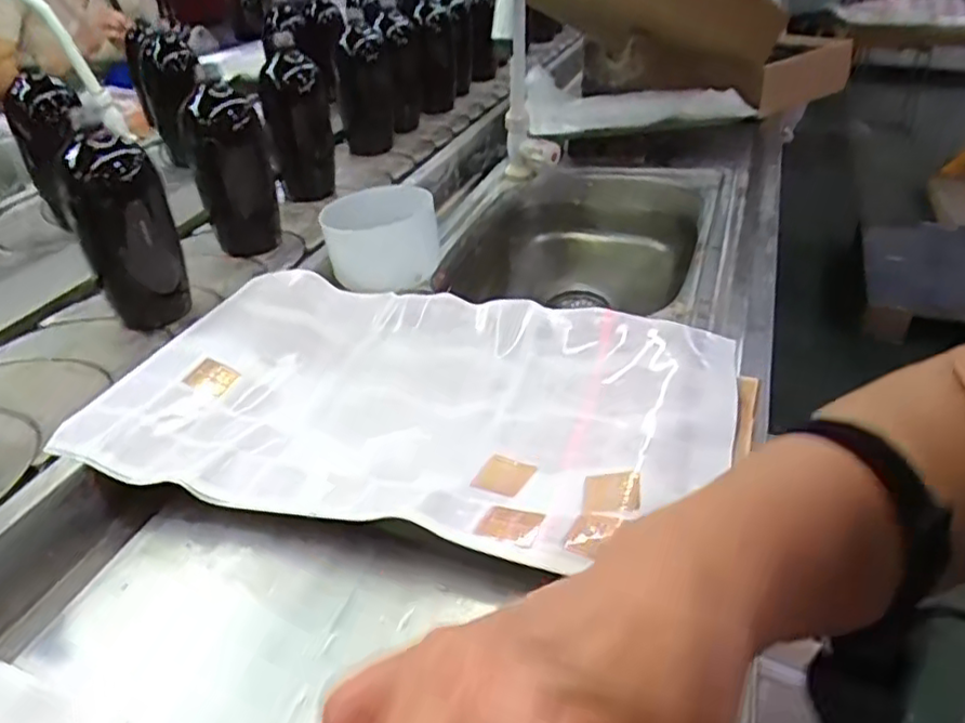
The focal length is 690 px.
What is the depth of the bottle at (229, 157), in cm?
79.6
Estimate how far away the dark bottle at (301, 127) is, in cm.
93.9
